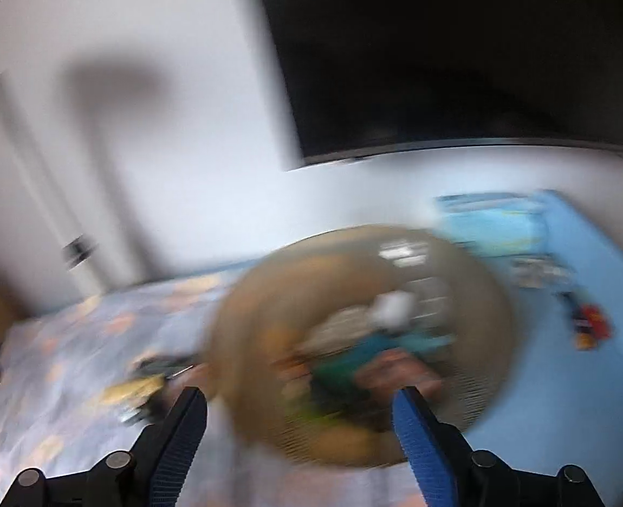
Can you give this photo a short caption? Blurry round basket below a dark screen
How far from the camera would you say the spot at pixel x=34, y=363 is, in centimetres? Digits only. 42
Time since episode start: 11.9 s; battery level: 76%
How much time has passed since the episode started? 11.9 s
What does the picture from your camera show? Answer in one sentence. A blurry view of a round brown basket-like container holding assorted items, on a surface with a patterned cloth and a blue area, with a dark screen on the white wall behind and two black gripper fingers in front.
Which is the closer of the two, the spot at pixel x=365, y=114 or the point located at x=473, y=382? point located at x=473, y=382
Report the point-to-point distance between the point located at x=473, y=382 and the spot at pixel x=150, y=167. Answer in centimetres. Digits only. 47
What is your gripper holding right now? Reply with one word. Nothing
